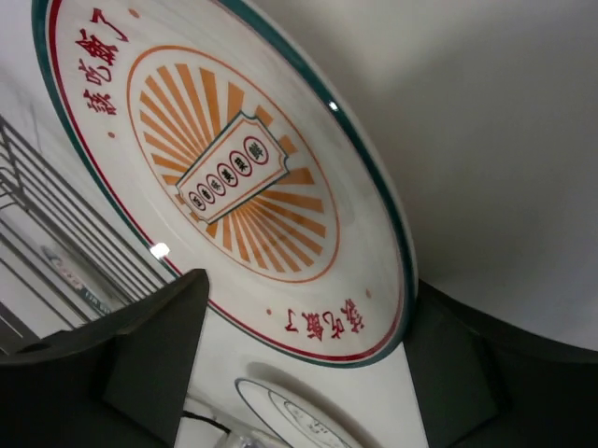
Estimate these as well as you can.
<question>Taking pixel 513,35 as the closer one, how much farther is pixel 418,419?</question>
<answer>about 14.2 centimeters</answer>
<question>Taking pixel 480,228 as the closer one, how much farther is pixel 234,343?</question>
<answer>about 23.0 centimeters</answer>
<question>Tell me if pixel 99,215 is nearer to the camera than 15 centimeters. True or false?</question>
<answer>false</answer>
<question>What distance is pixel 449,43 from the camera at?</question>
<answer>about 8.4 centimeters</answer>
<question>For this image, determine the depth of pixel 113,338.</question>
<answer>about 8.0 centimeters</answer>
